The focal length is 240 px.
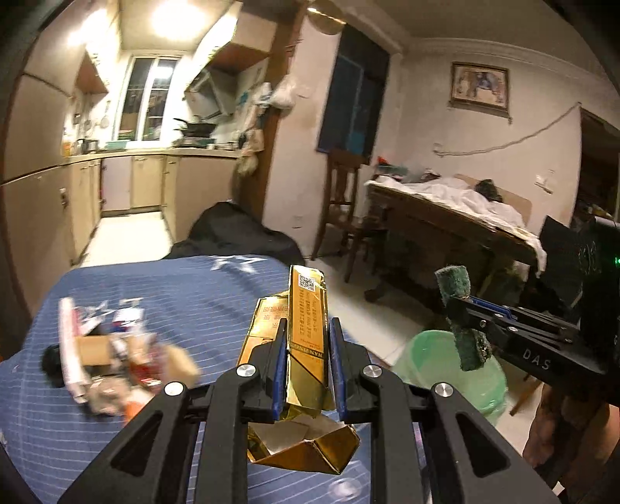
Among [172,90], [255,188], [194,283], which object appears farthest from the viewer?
[172,90]

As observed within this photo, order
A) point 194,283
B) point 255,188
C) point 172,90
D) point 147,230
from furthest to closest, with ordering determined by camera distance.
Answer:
point 172,90 → point 147,230 → point 255,188 → point 194,283

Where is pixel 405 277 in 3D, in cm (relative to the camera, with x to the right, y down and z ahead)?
(63.3, 8.7, 148.6)

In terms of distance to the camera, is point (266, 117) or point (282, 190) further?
point (282, 190)

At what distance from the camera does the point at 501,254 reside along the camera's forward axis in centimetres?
68.4

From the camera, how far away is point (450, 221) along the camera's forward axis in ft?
2.598

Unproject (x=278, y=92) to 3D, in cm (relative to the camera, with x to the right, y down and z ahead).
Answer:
(-19.5, -106.7, 118.6)

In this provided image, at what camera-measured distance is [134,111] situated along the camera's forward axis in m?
2.066

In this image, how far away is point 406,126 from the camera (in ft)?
6.319

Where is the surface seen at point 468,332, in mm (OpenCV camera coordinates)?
(126, 54, 152)

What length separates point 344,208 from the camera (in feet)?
6.592

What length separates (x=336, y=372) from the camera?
82 mm

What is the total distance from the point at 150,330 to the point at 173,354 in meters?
0.120

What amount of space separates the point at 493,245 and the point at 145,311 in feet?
3.356

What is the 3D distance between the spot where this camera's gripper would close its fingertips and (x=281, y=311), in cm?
1.8

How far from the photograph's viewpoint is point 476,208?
0.990m

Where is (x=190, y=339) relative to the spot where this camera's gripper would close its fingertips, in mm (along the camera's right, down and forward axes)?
(-177, 77, 181)

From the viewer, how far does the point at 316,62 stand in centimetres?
123.6

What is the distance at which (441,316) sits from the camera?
115.5 centimetres

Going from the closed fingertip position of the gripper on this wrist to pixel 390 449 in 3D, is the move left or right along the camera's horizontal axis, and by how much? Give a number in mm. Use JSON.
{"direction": "right", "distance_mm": 20}

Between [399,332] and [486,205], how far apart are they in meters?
0.967

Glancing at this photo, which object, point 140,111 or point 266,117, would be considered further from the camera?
point 140,111

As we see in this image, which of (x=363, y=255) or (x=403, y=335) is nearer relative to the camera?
(x=403, y=335)

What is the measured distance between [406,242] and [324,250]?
0.736 m

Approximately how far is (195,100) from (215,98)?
66.6cm

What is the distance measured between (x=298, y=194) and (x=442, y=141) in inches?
55.14

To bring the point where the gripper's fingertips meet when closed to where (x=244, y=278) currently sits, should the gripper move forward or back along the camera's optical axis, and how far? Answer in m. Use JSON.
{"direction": "forward", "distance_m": 0.354}
